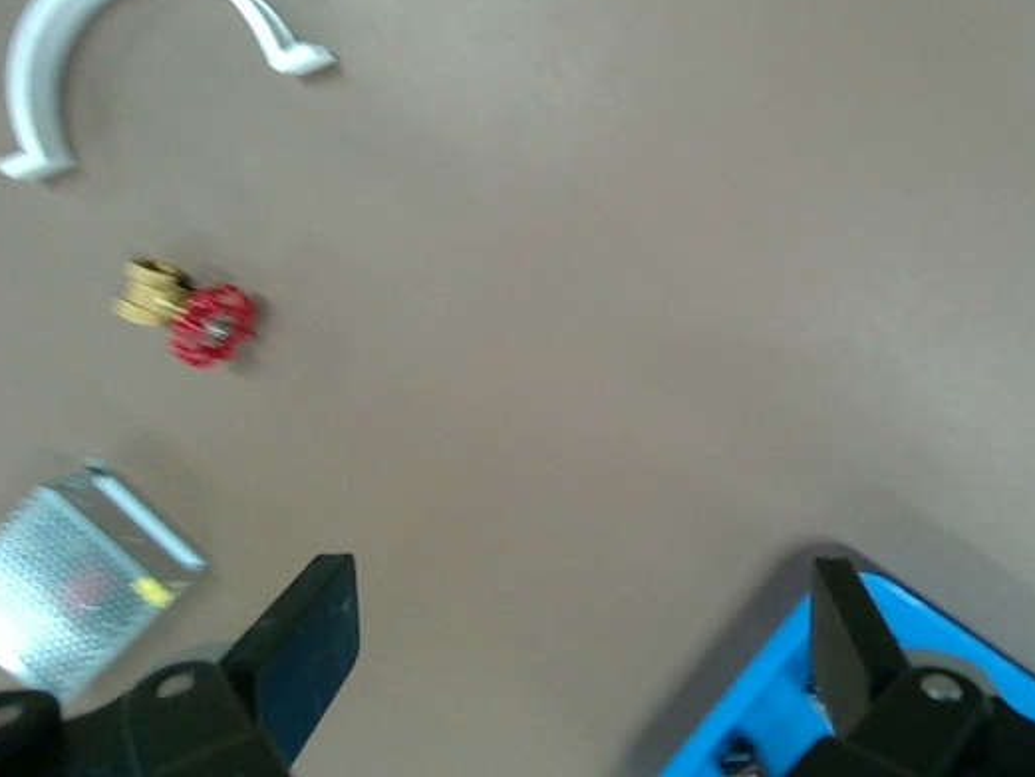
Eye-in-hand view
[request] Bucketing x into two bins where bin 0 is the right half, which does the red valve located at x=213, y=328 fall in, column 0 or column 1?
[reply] Column 1
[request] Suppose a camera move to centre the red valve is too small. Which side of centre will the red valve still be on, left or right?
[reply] Left
